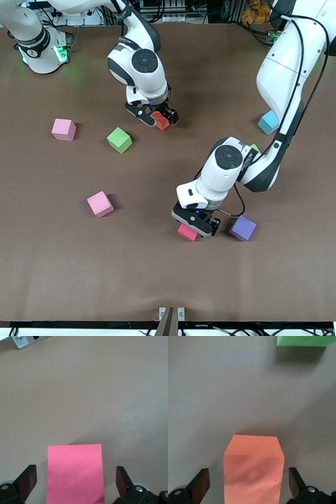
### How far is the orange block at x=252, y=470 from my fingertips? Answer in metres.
around 0.045 m

